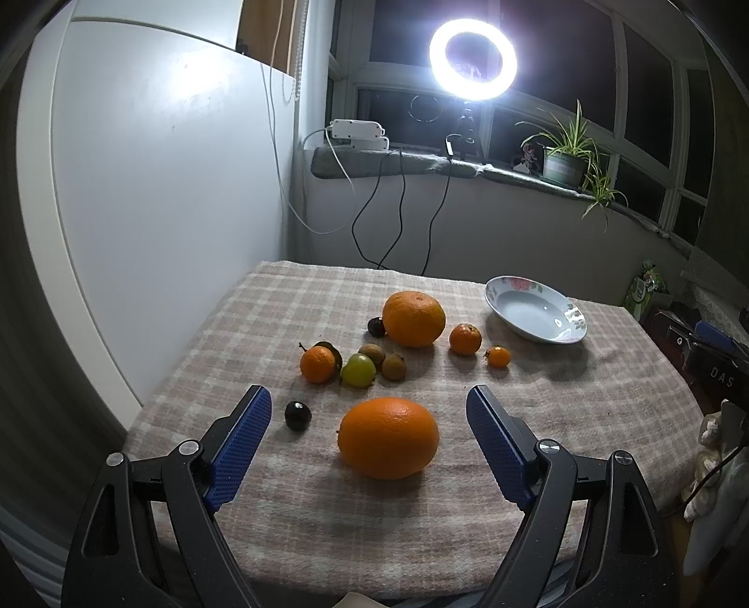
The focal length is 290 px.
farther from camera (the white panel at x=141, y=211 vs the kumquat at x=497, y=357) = kumquat
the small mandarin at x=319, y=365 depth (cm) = 27.4
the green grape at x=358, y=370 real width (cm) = 3.3
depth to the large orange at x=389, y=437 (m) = 0.185
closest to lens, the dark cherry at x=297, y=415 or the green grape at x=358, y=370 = dark cherry
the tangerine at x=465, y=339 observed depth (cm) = 32.3
